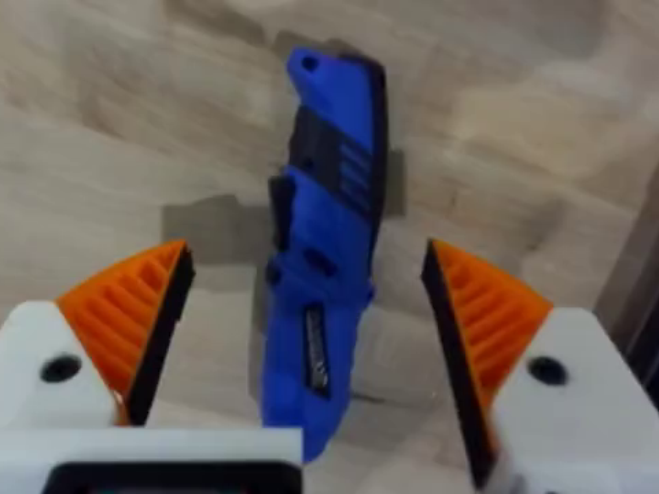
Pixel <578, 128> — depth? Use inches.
About 10.8 inches.

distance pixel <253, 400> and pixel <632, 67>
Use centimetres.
About 27.2 centimetres.

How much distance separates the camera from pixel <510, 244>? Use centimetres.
About 28.6 centimetres.

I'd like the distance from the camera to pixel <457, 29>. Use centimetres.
About 25.3 centimetres.

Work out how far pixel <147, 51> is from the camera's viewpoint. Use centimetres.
About 23.7 centimetres.

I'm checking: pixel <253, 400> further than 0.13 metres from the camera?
Yes.

